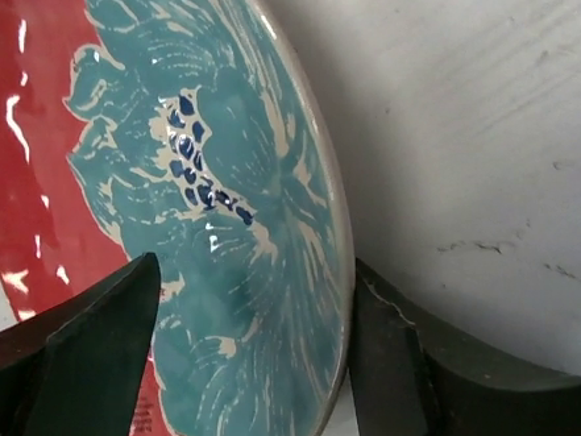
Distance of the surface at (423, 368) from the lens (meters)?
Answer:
The estimated depth of the surface at (423, 368) from the camera is 0.076 m.
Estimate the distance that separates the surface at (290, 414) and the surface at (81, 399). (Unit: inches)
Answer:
The estimated distance from the surface at (81, 399) to the surface at (290, 414) is 2.9 in.
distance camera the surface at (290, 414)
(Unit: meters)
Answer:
From the lens, the surface at (290, 414) is about 0.146 m away.
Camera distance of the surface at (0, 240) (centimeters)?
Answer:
The camera sees the surface at (0, 240) at a depth of 22.3 cm.
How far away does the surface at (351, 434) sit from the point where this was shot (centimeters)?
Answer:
From the lens, the surface at (351, 434) is about 16.2 cm away.
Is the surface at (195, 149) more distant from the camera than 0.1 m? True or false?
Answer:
true
